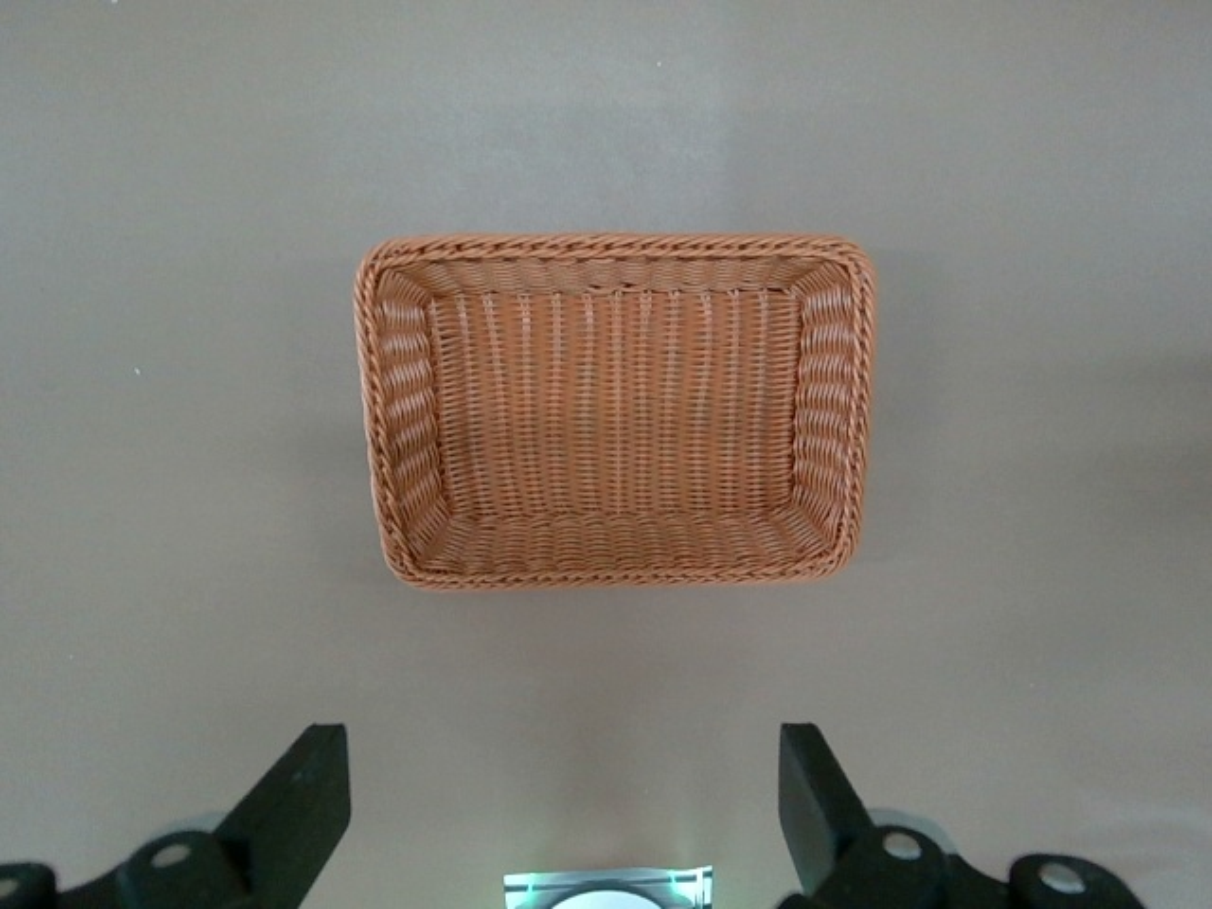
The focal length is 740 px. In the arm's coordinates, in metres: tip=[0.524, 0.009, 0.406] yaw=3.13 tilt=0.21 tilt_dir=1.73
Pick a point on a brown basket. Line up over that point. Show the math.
Brown basket: at (603, 408)
Where the gripper would land: (577, 391)
Gap right in the image ≈ 0.018 m
Gap up in the image ≈ -0.014 m
Image right, in the arm's axes = (cos(yaw), sin(yaw)) = (cos(3.13), sin(3.13)) = (-1.000, 0.012)
Image up, in the arm's axes = (-sin(yaw), cos(yaw)) = (-0.012, -1.000)
Move = gap right × image right + gap up × image up = 0.018 × (-1.000, 0.012) + (-0.014) × (-0.012, -1.000) = (-0.018, 0.014) m
Target = tip + move = (0.524, 0.009) + (-0.018, 0.014) = (0.506, 0.023) m
Distance to move = √((-0.018)² + 0.014²) = 0.023 m
Lined up already (within 0.02 m)? 0.023 ≥ 0.02, so no
